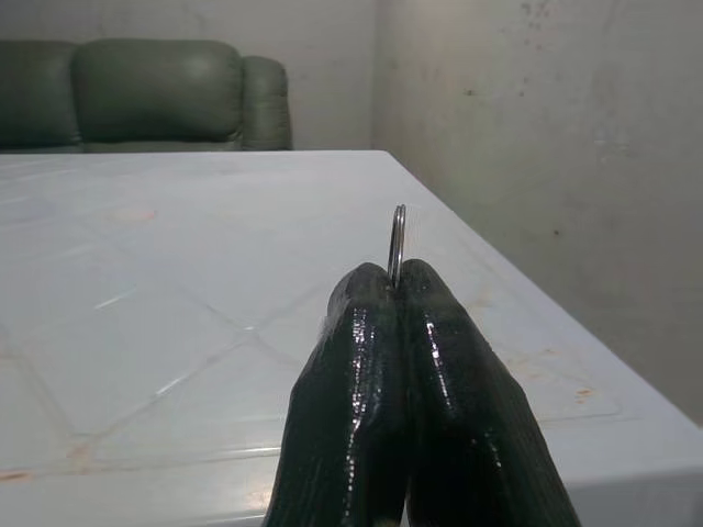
the spot at column 412, row 195 observed depth ... 24.7 in
the spot at column 462, row 325 observed depth ... 2.8 in
the spot at column 567, row 118 observed depth ... 27.0 in
the spot at column 223, row 333 observed depth ... 11.6 in
